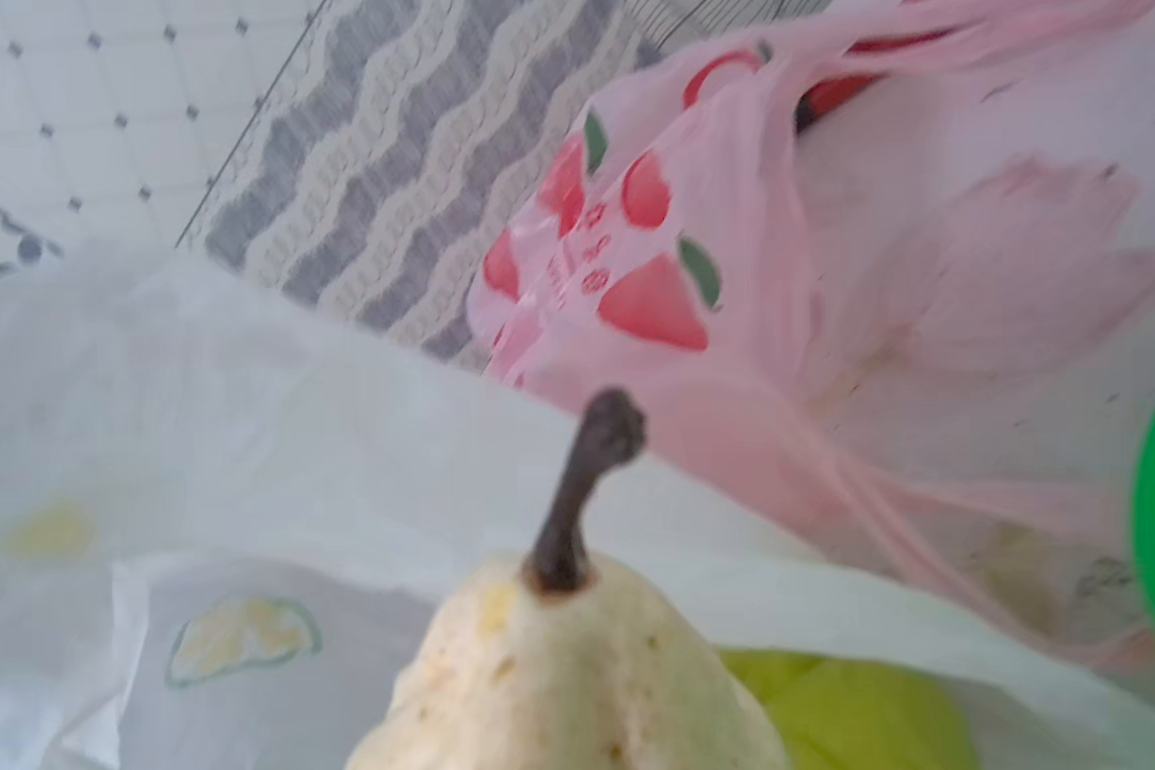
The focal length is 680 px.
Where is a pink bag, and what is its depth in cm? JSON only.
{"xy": [659, 278], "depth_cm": 29.7}
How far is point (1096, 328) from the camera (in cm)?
26.7
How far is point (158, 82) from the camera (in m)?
0.410
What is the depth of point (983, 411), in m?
0.285
